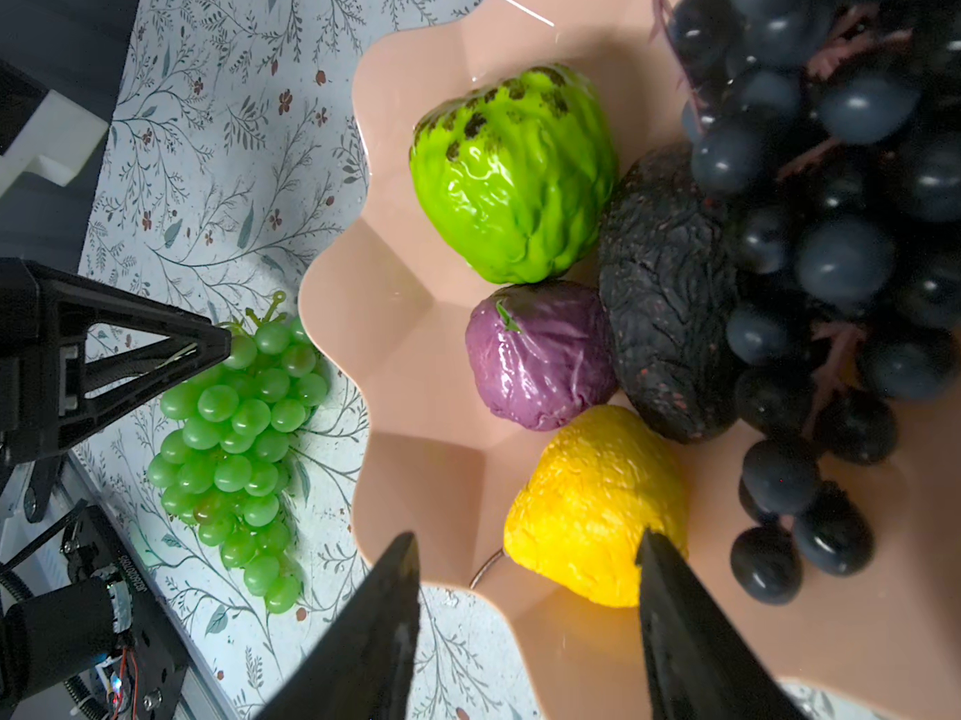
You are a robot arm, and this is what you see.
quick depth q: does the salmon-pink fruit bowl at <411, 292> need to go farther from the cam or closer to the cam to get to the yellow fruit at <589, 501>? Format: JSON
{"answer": "closer"}
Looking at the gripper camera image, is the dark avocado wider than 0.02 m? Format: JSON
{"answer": true}
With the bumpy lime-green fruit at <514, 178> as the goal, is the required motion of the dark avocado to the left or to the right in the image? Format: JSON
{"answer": "left"}
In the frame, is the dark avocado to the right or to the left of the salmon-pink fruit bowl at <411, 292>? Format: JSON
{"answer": "right"}
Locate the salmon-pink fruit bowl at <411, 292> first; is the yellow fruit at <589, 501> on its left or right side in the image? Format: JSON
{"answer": "right"}
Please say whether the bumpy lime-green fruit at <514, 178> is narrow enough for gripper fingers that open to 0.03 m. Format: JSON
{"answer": false}
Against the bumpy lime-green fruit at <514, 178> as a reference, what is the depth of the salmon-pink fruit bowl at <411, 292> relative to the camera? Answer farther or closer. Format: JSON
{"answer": "farther"}
